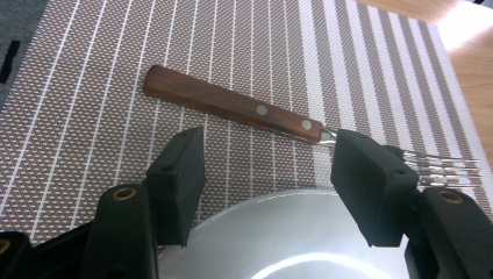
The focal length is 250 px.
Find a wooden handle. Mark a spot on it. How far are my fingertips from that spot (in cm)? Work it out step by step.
Where the fingertips would meet: at (268, 156), depth: about 11.4 cm
Wooden handle: at (171, 86), depth: about 12.7 cm
Ahead = object depth - fingertip depth = 12.7 - 11.4 = 1.3 cm
Right of the fingertips: about -4.8 cm
Down from the fingertips: about -3.4 cm
Straight-line distance = sqrt(ahead^2 + right^2 + down^2) = sqrt(1.3^2 + (-4.8)^2 + (-3.4)^2) = 6.0 cm
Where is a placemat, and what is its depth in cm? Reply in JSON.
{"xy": [344, 62], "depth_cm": 18.3}
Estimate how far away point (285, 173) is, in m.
0.14
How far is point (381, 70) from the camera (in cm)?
19.1
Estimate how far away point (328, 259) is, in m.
0.12
